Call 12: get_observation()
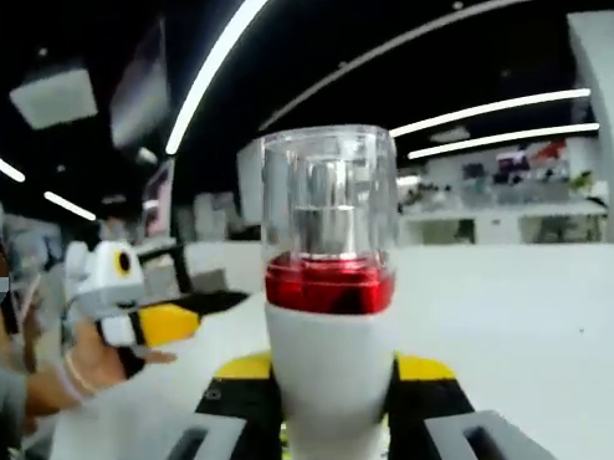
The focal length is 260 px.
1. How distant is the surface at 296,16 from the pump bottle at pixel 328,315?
About 121.6 inches
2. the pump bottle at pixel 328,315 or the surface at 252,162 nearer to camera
The pump bottle at pixel 328,315
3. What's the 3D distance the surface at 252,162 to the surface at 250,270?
About 123.8 inches
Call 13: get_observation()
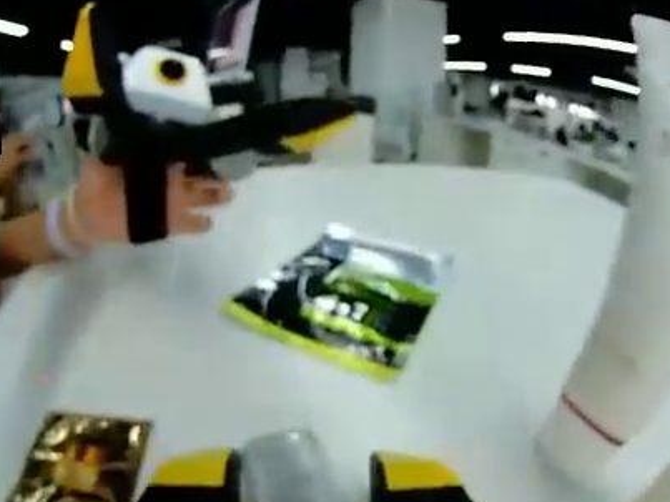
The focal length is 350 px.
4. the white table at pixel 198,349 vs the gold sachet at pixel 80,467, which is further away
The white table
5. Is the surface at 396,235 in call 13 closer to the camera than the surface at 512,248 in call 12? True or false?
True
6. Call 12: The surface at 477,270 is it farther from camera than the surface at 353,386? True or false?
True
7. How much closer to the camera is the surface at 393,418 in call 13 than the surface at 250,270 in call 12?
79.0 inches
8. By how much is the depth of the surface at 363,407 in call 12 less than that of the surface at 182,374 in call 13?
4.0 inches
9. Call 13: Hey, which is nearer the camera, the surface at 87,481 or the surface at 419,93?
The surface at 87,481
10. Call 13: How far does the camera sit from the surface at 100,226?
About 9.1 inches
